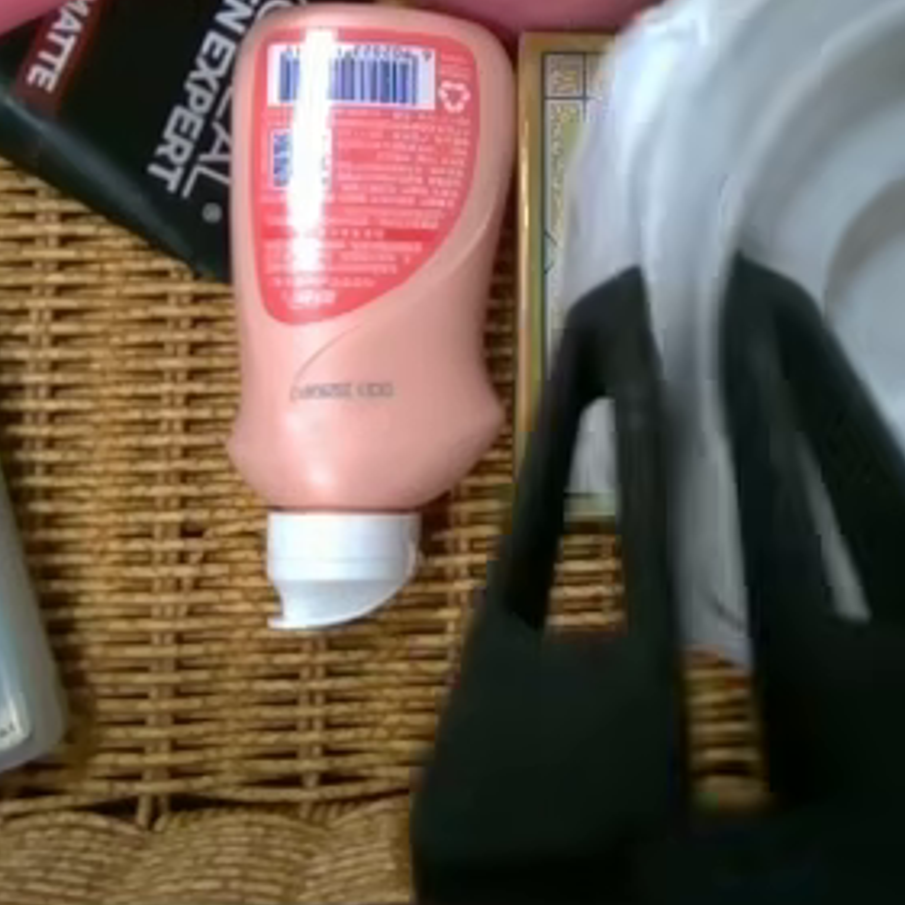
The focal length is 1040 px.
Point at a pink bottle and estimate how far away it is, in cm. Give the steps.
Position in the image: (375, 85)
Opposite edges: (355, 616), (378, 8)
Size in pixels = √((378 - 355)² + (616 - 8)²) = 608 px
True size ≈ 11.2 cm
Depth = focal length × true size / size in pixels = 1040 × 11.2 / 608 = 19.2 cm
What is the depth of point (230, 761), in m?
0.21
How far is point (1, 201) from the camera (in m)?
0.22
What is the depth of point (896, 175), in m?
0.14
